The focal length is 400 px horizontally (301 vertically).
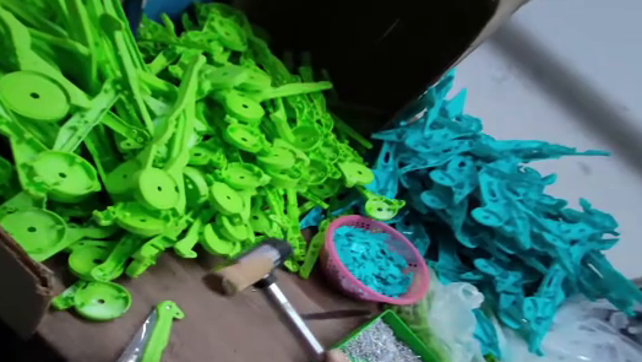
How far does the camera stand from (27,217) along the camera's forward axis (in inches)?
11.41

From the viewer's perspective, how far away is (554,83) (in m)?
1.762

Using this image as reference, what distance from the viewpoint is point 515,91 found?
189.3 cm

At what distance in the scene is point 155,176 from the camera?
0.332 meters

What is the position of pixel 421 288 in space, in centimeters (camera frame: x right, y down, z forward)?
(13.4, 18.9, 51.4)

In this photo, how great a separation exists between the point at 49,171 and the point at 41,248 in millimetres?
82

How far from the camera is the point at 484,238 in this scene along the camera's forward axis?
654 mm

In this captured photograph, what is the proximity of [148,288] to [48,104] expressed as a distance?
0.211m

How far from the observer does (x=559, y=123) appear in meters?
1.798

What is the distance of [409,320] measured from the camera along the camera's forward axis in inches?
19.44

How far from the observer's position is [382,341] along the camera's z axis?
43.8cm

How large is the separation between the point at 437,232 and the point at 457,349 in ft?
0.944

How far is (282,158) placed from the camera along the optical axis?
461 millimetres

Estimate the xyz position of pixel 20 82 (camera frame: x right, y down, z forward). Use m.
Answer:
(-0.219, -0.090, 0.303)

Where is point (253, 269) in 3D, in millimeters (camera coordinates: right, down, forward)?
(-38, 65, 212)
